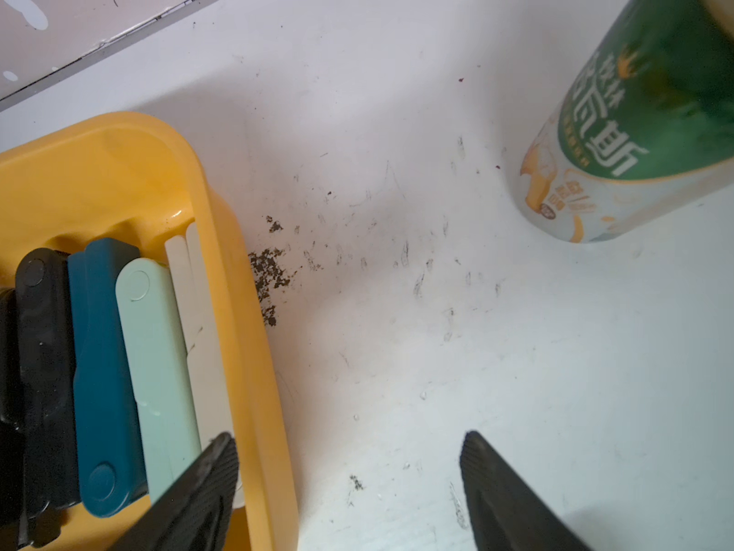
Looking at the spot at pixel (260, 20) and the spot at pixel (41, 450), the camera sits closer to the spot at pixel (41, 450).
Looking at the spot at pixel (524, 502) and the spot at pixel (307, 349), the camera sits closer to the spot at pixel (524, 502).
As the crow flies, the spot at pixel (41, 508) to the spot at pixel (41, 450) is 2.7cm.
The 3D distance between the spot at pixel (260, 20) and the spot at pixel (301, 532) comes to 32.3cm.
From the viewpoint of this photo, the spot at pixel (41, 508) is 15.5cm away.
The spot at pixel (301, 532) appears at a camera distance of 17.1cm.
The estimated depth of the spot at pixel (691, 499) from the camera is 16.0cm.
